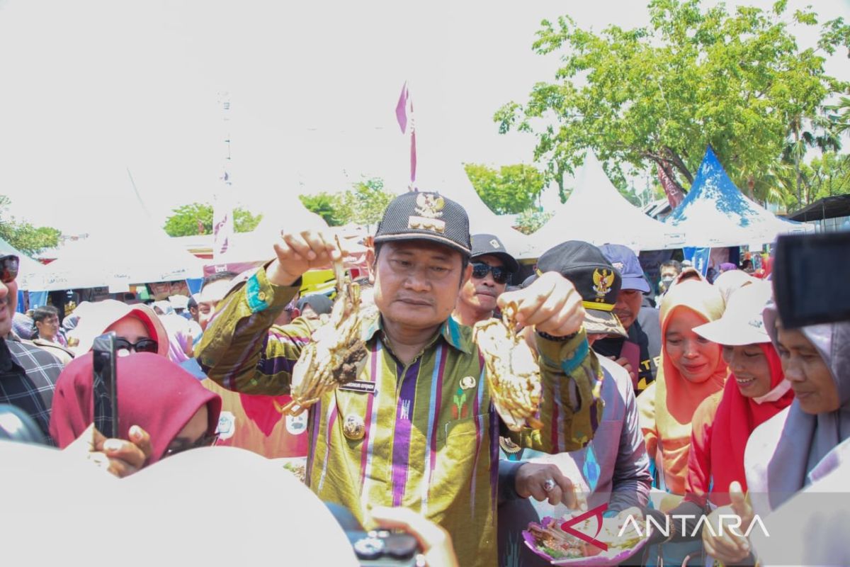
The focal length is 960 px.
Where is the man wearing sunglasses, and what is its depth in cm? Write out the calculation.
Position in the image: (484, 280)
Edges: (468, 325), (498, 239)
Apparent size = √((498 - 468)² + (325 - 239)²) = 91 px
Physical size ≈ 27.3 cm
Distance from the camera = focal length × physical size / apparent size = 960 × 27.3 / 91 = 288.0 cm
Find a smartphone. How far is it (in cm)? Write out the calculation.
Position in the image: (105, 386)
Edges: (103, 335), (107, 438)
Apparent size = √((107 - 103)² + (438 - 335)²) = 103 px
Physical size ≈ 13.7 cm
Distance from the camera = focal length × physical size / apparent size = 960 × 13.7 / 103 = 127.7 cm
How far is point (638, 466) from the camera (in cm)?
207.8
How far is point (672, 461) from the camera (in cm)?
251.7
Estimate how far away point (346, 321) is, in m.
1.526
